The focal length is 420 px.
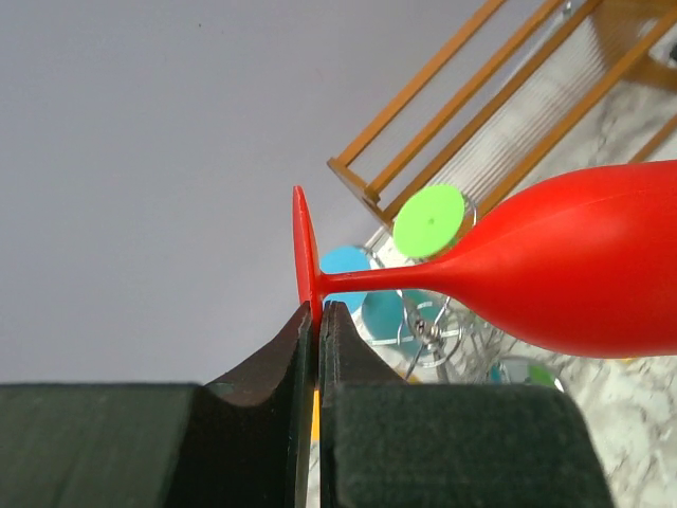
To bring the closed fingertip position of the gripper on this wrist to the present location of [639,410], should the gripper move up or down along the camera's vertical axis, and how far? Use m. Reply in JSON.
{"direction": "down", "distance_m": 0.164}

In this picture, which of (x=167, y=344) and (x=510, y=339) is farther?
(x=167, y=344)

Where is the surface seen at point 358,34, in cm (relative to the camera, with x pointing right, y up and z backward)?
(2.5, 36.1, -66.2)

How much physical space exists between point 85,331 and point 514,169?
0.675 m

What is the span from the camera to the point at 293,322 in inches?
4.73

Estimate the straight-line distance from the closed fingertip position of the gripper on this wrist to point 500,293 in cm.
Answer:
6.4

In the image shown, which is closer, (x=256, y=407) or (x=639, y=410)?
(x=256, y=407)

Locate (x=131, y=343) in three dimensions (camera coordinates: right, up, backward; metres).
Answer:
(-0.350, -0.139, -0.685)

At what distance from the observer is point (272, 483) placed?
6.0 cm

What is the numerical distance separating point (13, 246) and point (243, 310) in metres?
0.369

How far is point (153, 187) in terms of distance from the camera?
59.5cm

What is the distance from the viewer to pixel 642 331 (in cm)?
13.9

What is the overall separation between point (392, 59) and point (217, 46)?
0.311 metres

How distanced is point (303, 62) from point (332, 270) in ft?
1.279

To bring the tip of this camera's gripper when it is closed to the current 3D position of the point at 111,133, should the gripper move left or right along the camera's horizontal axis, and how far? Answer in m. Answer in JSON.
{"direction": "left", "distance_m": 0.294}

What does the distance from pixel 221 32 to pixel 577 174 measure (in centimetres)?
54.5

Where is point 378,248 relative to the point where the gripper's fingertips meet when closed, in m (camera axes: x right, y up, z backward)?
(0.080, 0.042, -0.704)

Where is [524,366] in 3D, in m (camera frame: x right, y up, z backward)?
(0.254, -0.149, -0.576)

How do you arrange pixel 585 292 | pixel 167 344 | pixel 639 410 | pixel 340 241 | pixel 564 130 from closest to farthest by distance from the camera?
pixel 585 292
pixel 639 410
pixel 564 130
pixel 167 344
pixel 340 241

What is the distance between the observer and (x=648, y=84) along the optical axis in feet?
2.245

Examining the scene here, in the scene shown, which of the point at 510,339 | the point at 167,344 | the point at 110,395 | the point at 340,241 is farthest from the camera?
the point at 340,241

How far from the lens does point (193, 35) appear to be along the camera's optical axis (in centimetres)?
53.7

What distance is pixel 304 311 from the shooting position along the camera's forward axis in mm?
131

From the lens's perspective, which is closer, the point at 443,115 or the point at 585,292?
the point at 585,292

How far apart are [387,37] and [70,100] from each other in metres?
0.486

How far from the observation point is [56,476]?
0.029 m

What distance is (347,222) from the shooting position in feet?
2.732
